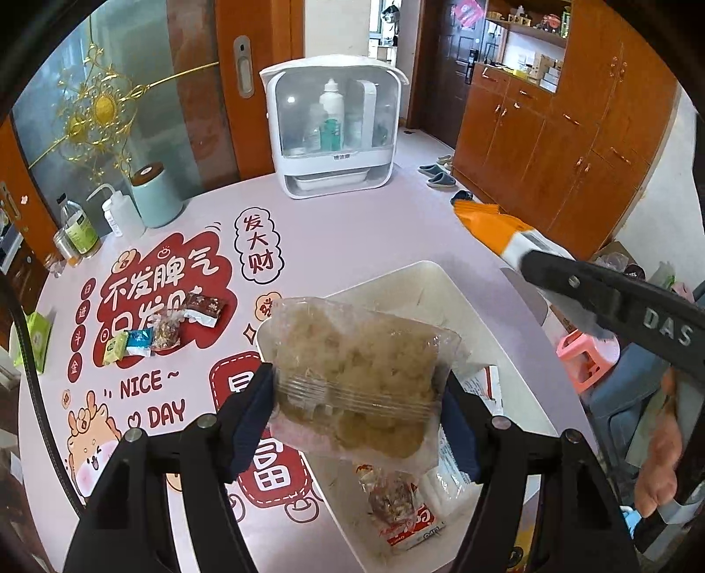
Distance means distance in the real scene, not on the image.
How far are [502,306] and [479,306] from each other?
0.05 m

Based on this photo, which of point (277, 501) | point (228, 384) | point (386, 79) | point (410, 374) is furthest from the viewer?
point (386, 79)

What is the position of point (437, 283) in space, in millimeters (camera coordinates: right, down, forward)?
(117, -20, 351)

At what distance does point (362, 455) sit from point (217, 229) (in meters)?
0.54

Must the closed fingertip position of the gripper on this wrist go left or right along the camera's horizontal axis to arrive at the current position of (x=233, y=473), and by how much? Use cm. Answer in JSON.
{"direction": "left", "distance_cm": 3.3}

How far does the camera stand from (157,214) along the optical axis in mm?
485

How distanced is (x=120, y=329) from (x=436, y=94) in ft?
10.91

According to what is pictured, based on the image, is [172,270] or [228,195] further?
[228,195]

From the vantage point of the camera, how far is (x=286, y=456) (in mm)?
279

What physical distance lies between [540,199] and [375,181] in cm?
144.4

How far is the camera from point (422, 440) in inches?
3.55

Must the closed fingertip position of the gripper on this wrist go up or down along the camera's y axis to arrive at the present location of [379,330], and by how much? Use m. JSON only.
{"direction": "up", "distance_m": 0.023}

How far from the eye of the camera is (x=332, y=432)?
0.301ft

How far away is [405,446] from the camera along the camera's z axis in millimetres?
90

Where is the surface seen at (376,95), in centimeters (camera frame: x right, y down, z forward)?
(5.0, -38.6, 40.9)

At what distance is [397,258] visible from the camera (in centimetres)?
46.5

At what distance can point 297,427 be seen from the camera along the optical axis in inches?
3.87

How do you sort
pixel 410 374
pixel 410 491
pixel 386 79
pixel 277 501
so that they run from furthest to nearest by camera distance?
pixel 386 79 > pixel 277 501 > pixel 410 491 > pixel 410 374

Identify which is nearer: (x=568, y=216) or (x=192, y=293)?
(x=192, y=293)

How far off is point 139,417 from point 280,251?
1.216 feet

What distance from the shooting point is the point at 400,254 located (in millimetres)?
470

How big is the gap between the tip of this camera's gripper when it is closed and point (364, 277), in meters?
0.32

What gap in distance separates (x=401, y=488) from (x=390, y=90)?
62.3 centimetres

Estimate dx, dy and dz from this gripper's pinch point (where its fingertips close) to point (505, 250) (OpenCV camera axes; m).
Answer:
(0.092, -0.064, 0.010)

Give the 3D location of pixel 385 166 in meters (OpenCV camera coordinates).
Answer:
(0.077, -0.291, 0.546)

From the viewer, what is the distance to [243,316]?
388mm
